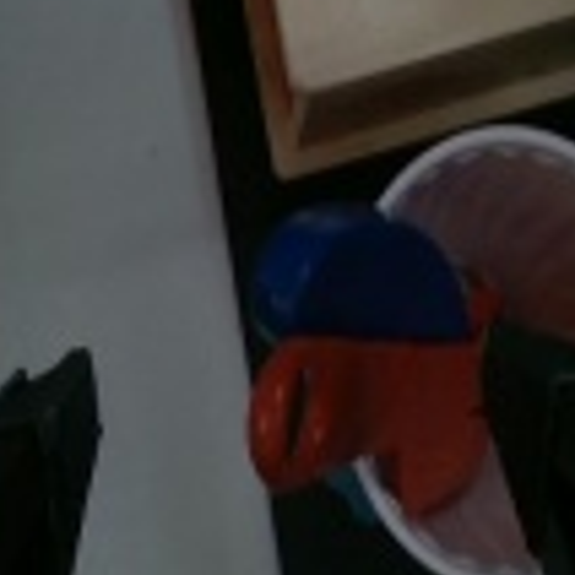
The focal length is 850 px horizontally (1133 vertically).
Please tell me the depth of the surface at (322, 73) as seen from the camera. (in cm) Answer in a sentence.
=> The depth of the surface at (322, 73) is 25.5 cm.
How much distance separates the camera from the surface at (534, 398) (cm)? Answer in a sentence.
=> As far as I can tell, the surface at (534, 398) is 12.4 cm from the camera.
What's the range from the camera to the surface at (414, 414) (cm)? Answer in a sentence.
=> Looking through the camera, the surface at (414, 414) is about 24.9 cm away.
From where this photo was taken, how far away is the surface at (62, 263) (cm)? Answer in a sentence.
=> The depth at the surface at (62, 263) is 34.1 cm.
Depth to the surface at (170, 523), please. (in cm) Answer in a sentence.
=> The camera sees the surface at (170, 523) at a depth of 33.6 cm.
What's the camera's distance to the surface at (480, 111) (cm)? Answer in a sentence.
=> Looking through the camera, the surface at (480, 111) is about 35.1 cm away.
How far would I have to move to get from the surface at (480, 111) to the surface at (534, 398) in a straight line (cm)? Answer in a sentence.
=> The distance from the surface at (480, 111) to the surface at (534, 398) is 24.0 cm.
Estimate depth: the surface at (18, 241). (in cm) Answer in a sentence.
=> The estimated depth of the surface at (18, 241) from the camera is 34.1 cm.
